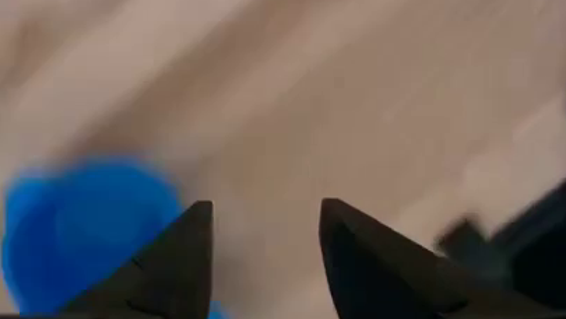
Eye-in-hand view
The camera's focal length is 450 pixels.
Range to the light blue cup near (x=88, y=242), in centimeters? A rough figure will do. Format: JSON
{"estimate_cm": 22}
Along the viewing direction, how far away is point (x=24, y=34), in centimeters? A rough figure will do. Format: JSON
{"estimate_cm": 20}
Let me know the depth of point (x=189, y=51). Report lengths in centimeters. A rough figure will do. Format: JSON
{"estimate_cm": 22}
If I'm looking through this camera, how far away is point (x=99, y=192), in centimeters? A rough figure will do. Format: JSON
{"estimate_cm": 22}
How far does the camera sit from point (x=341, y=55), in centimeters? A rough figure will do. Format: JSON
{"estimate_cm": 23}
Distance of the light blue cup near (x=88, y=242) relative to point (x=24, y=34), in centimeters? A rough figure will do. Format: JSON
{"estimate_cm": 11}
